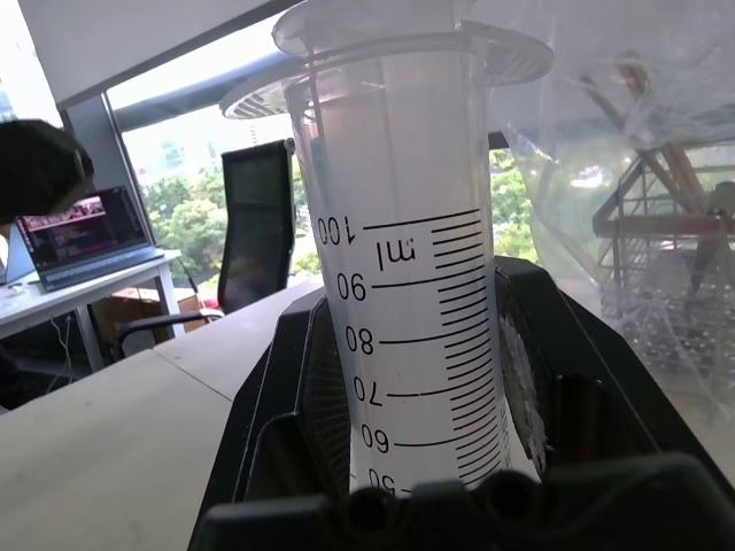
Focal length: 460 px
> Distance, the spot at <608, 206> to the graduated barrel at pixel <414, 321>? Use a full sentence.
The distance from the spot at <608, 206> to the graduated barrel at pixel <414, 321> is 226 millimeters.
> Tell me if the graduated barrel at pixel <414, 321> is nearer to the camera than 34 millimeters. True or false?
false
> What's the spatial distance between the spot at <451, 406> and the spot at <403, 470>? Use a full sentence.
Taking depth into account, the spot at <451, 406> and the spot at <403, 470> are 17 millimeters apart.
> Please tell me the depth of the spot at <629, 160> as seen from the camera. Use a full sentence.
In camera coordinates, the spot at <629, 160> has a depth of 254 millimeters.
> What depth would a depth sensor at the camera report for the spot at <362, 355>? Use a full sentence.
The camera is separated from the spot at <362, 355> by 88 millimeters.
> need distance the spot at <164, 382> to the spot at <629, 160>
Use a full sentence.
As the crow flies, the spot at <164, 382> to the spot at <629, 160> is 467 millimeters.
